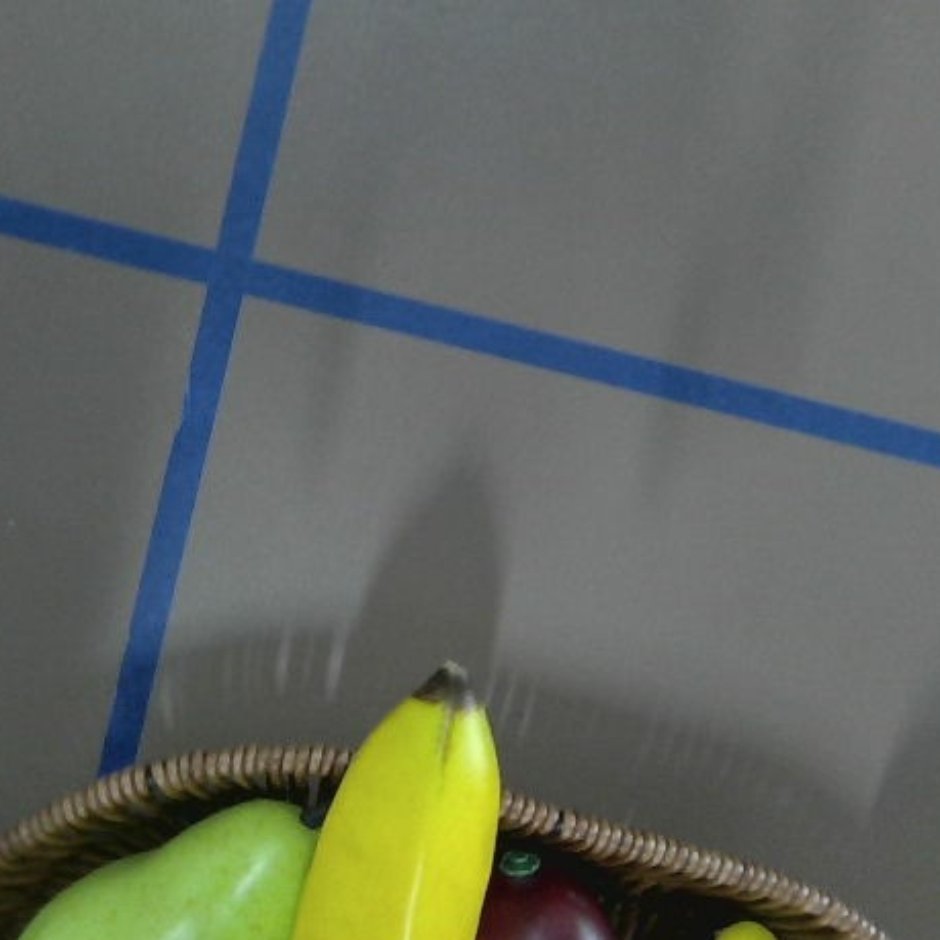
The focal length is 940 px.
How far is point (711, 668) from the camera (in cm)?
28.4
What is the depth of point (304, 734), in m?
0.280
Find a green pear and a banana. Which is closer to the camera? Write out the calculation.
Green pear: at (207, 900), depth ≈ 22.3 cm
Banana: at (400, 873), depth ≈ 19.7 cm
Depths: 19.7 < 22.3
Answer: banana
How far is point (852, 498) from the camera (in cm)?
27.9
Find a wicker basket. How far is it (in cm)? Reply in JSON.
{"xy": [672, 893], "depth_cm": 26.5}
